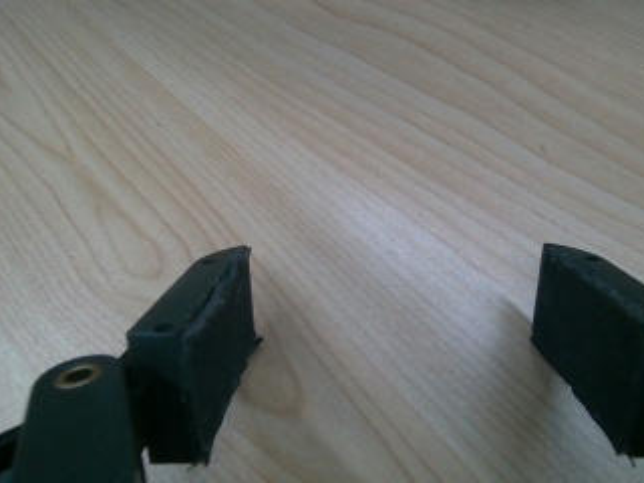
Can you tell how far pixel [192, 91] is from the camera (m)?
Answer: I'd estimate 0.152m.
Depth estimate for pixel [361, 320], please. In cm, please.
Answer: It's roughly 10.7cm from the lens.
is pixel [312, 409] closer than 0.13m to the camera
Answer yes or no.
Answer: Yes
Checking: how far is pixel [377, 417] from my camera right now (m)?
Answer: It's roughly 0.095m from the lens.
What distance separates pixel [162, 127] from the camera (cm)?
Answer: I'd estimate 14.4cm.
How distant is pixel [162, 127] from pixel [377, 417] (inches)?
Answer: approx 4.3in
